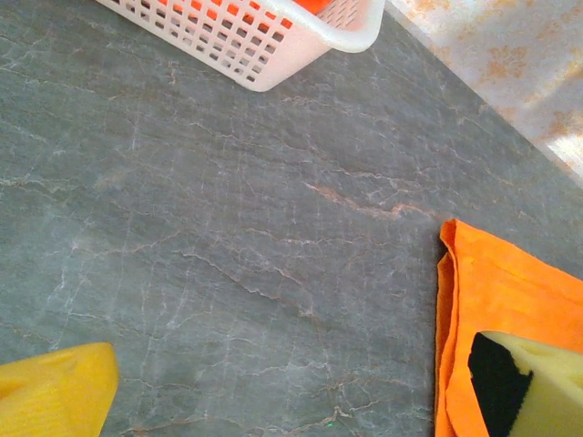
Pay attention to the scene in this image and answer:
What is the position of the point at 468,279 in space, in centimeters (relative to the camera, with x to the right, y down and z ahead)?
(16.5, 5.5, 32.3)

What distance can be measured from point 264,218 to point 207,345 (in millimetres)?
96

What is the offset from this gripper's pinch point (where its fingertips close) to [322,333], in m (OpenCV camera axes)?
(0.024, 0.046, 0.159)

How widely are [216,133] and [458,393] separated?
0.897 ft

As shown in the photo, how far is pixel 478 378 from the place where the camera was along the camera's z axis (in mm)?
90

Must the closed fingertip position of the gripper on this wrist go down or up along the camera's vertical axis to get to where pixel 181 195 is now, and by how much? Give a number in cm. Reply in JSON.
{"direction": "up", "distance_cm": 5.1}

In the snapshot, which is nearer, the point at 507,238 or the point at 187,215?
the point at 187,215

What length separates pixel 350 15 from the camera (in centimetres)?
24.3

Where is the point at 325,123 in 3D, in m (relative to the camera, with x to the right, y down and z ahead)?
(0.036, -0.089, 0.330)

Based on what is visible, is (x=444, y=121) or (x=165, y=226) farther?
(x=444, y=121)

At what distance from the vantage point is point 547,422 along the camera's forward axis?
67mm

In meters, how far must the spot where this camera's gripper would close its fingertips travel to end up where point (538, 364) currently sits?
0.054

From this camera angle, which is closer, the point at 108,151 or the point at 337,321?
the point at 108,151

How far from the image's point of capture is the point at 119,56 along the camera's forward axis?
0.253 meters

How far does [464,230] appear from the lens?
0.342 metres

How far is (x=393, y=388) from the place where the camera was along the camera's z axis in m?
0.264

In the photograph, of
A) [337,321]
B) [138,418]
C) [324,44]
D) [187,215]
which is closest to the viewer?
[138,418]

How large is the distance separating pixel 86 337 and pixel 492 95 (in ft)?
1.912

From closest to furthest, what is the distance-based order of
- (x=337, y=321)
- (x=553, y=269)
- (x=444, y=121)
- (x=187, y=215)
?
(x=187, y=215) → (x=337, y=321) → (x=553, y=269) → (x=444, y=121)

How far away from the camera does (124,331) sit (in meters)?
0.195

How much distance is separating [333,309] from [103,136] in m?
0.196

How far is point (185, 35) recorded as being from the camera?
253 millimetres

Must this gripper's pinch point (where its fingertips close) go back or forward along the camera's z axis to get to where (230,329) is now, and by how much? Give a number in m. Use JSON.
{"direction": "forward", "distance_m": 0.129}

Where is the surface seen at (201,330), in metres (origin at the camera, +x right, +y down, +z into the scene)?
(-0.051, 0.067, 0.214)

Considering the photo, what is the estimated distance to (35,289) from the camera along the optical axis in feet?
0.599

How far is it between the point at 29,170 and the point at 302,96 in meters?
0.221

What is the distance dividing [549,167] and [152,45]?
1.843ft
